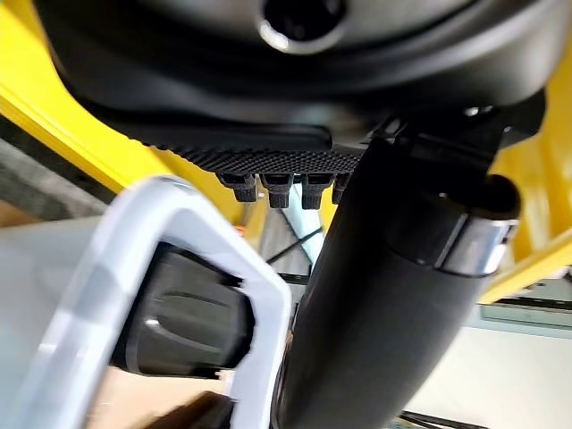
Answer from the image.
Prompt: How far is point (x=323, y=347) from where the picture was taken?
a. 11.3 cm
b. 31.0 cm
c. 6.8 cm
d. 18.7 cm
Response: c. 6.8 cm

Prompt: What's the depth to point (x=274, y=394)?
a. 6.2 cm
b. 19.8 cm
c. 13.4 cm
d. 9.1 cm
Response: d. 9.1 cm

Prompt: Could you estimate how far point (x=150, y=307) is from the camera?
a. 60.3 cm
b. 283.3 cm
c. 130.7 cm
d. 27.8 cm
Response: d. 27.8 cm

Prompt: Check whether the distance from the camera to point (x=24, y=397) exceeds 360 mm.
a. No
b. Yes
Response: a. No

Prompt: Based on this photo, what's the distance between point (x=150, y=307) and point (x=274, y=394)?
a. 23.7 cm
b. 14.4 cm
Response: a. 23.7 cm

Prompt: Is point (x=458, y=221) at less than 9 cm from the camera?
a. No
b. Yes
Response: b. Yes

